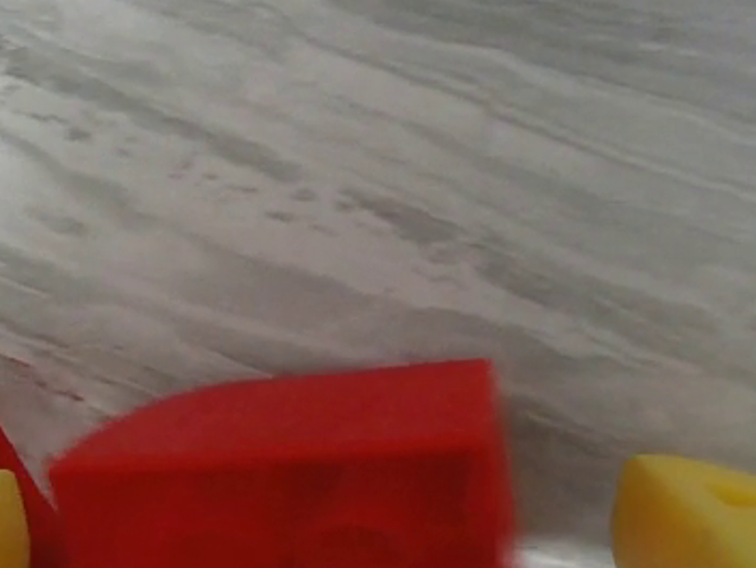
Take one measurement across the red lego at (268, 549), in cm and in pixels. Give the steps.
Real size ≈ 4.8 cm
Edges: (68, 567), (512, 528)
Size in the image = √((512 - 68)² + (567 - 528)²) = 446 px
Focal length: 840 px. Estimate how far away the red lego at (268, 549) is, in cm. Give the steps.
Depth = focal length × real size / size in the image = 840 × 4.8 / 446 = 9.0 cm
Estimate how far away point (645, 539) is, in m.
0.09
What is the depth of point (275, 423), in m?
0.09
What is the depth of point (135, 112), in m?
0.10
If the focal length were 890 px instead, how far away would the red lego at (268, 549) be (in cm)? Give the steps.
Depth = focal length × real size / size in the image = 890 × 4.8 / 446 = 9.6 cm
